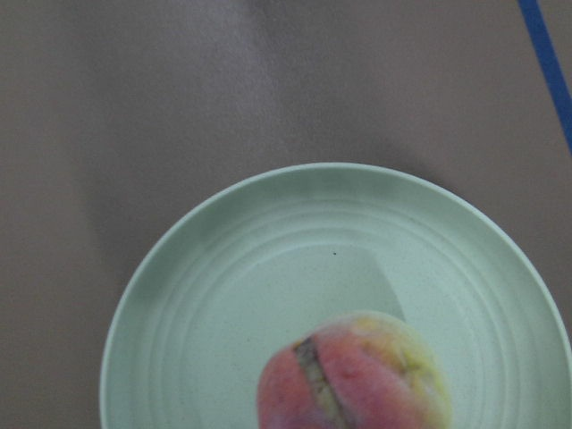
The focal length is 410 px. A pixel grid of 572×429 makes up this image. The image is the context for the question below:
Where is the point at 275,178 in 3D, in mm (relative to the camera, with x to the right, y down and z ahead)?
(-5, -17, 200)

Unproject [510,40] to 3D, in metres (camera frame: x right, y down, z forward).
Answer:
(0.122, -0.094, 0.224)

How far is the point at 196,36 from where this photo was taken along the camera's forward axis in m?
0.228

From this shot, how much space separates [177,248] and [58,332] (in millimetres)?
92

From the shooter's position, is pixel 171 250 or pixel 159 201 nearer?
pixel 171 250

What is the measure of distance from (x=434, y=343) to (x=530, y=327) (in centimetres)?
4.6

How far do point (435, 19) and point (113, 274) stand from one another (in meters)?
0.226

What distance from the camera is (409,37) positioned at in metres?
0.225

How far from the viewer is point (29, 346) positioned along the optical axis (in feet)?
0.751

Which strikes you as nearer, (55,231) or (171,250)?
(171,250)

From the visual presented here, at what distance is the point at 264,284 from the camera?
219mm

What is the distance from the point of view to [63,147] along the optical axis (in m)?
0.229

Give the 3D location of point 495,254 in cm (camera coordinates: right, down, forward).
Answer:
(10.2, 2.0, 20.1)

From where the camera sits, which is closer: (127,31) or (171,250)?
(171,250)

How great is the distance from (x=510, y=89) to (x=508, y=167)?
0.139ft

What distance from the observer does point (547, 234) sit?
222 millimetres

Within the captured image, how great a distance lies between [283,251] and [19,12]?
0.656ft

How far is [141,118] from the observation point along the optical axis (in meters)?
0.228

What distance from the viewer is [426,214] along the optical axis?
0.205m

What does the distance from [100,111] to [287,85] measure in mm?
105

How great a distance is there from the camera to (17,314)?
0.752ft
